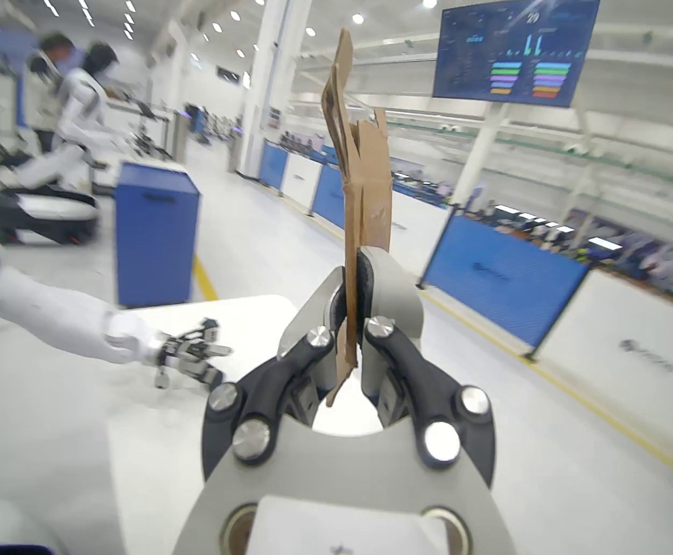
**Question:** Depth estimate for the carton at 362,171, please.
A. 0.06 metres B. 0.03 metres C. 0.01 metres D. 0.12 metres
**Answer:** D.

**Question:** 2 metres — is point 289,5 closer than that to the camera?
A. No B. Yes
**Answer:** A.

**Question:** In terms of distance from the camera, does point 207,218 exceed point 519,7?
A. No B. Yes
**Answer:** B.

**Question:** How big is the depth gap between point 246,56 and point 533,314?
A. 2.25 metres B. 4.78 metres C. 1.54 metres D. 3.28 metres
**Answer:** D.

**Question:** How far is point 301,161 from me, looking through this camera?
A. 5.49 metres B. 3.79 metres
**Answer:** A.

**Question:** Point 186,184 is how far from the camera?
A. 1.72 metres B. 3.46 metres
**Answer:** A.

